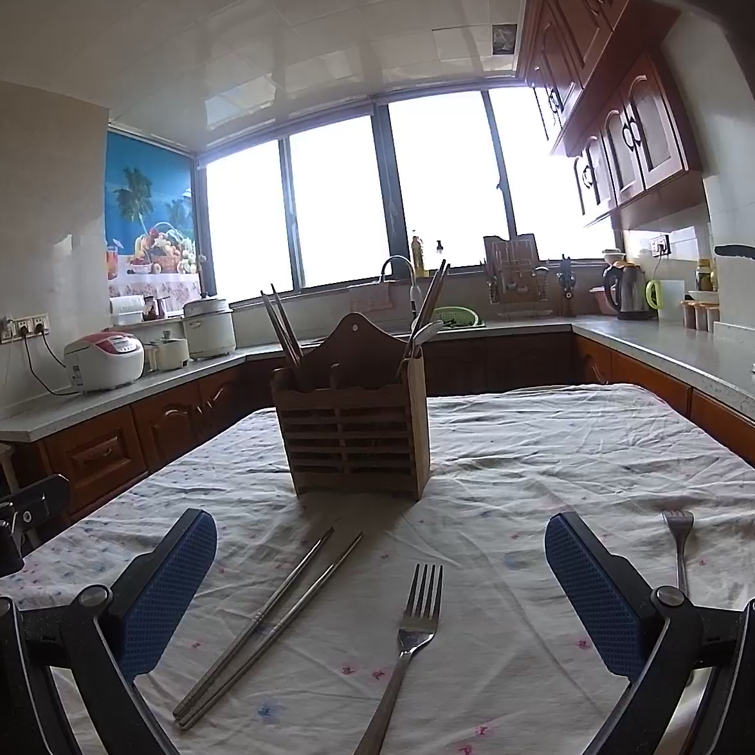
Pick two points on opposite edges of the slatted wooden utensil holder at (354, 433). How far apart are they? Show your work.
Real size ~ 19.0 cm
Edges: (343, 318), (356, 491)
Apparent size = sqrt((356 - 343)**2 + (491 - 318)**2) = 173 px
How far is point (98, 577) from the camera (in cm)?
26.8
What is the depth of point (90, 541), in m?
0.330
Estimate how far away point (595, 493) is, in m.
0.329
